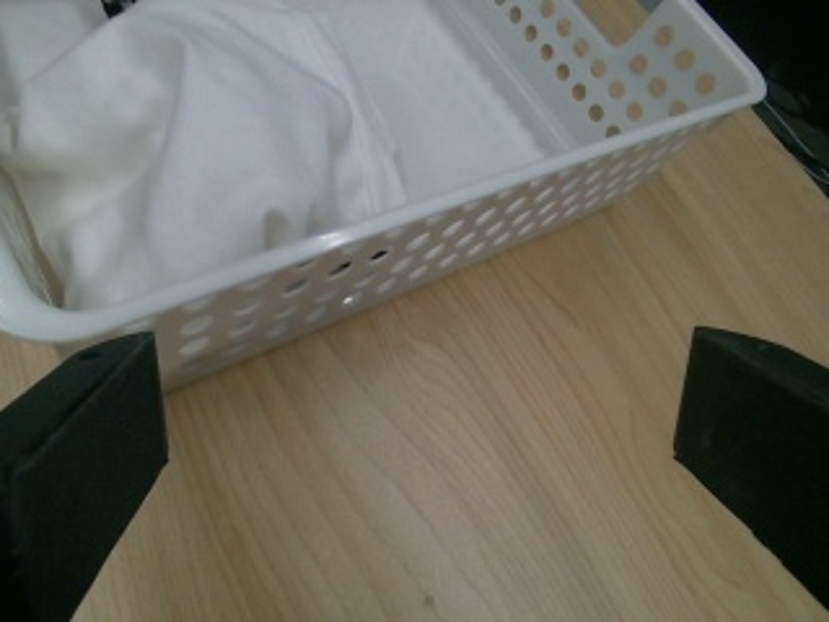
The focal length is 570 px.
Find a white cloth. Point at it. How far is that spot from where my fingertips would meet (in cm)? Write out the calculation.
Where the fingertips would meet: at (411, 343), depth ≈ 11.2 cm
White cloth: at (195, 143), depth ≈ 16.4 cm
Ahead = object depth − fingertip depth = 16.4 − 11.2 = 5.2 cm
Right of the fingertips ≈ -5.9 cm
Down from the fingertips ≈ -5.5 cm
Distance = √(ahead² + right² + down²) = √(5.2² + (-5.9)² + (-5.5)²) = 9.6 cm
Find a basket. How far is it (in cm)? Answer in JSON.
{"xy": [610, 102], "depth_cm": 28.6}
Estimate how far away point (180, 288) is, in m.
0.118
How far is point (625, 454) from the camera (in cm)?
23.3
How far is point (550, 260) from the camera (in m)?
0.269
